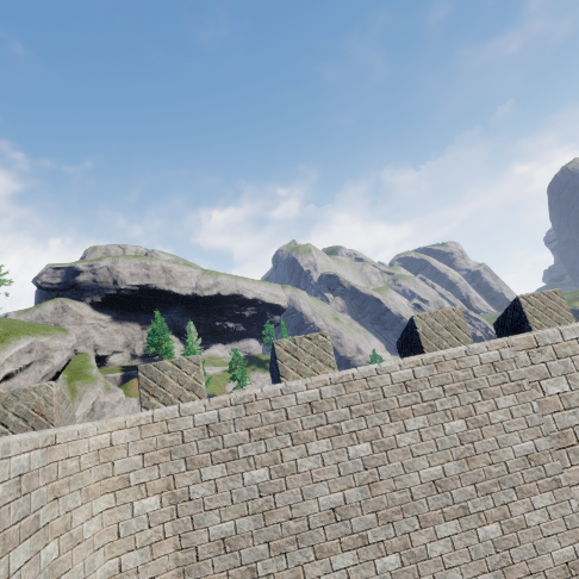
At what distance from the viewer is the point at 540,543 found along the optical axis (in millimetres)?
4315

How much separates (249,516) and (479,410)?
2.79 meters

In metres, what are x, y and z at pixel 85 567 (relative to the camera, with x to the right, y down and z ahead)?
(-1.63, 2.21, 3.04)

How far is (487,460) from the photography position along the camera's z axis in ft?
14.6

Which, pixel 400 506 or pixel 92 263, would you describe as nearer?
pixel 400 506

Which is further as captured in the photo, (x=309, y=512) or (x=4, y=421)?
(x=4, y=421)

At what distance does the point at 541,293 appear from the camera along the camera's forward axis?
34.2ft

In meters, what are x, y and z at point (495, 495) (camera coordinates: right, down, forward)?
(2.17, 2.19, 4.36)

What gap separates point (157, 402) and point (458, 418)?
230 inches

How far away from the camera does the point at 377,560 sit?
395 centimetres

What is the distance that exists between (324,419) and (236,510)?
1.24 m

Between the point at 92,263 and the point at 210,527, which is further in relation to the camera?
the point at 92,263

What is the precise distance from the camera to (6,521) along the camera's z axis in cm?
220

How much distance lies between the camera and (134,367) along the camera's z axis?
76153 mm

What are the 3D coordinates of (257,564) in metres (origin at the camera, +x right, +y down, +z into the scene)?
(-0.32, 2.59, 3.73)

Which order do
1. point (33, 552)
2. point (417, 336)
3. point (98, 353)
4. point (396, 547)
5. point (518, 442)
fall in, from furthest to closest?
point (98, 353)
point (417, 336)
point (518, 442)
point (396, 547)
point (33, 552)

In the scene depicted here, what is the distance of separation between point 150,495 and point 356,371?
2.46 metres

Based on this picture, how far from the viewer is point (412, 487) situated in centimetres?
421

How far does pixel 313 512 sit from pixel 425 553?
1191 millimetres

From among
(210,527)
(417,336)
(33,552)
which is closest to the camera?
(33,552)

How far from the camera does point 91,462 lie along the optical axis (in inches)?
132

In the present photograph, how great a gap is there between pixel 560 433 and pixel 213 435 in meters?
3.96

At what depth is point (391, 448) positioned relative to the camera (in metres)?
4.28
